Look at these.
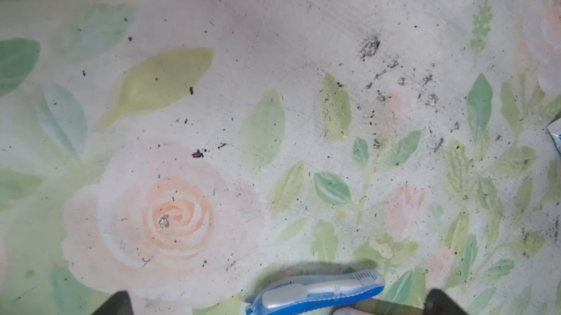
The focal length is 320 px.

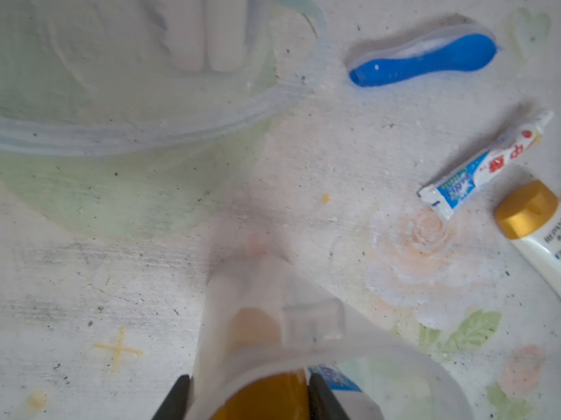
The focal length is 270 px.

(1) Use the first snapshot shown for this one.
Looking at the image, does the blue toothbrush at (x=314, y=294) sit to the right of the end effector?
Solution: yes
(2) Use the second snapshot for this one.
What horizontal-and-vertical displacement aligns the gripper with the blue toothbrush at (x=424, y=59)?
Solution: right: 11.7 centimeters / up: 10.4 centimeters
